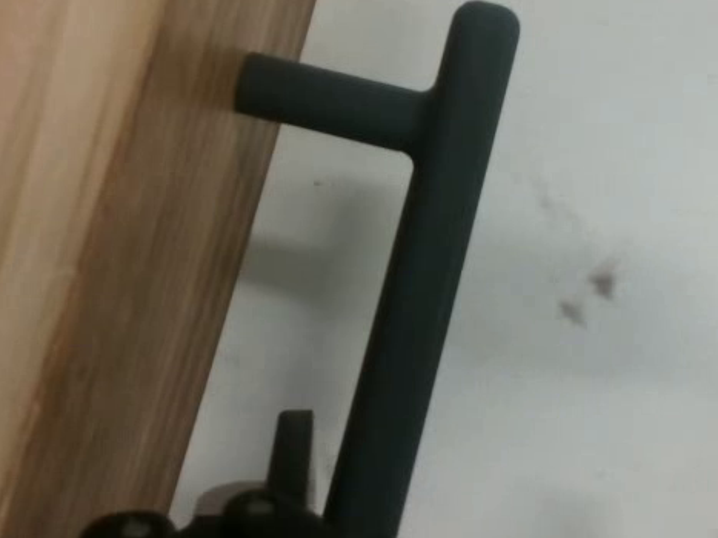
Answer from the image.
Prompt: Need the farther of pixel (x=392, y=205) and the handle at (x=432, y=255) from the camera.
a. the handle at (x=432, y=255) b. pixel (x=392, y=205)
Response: b.

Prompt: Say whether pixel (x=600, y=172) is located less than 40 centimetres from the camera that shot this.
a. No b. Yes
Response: b.

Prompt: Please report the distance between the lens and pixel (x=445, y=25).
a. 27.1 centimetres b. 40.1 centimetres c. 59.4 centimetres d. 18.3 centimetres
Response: a.

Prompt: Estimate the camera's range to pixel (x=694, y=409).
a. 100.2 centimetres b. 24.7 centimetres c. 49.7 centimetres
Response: b.

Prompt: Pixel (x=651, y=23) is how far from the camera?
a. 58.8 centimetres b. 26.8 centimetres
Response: b.

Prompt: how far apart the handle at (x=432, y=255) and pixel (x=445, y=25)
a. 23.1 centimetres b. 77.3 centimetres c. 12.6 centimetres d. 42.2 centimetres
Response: c.

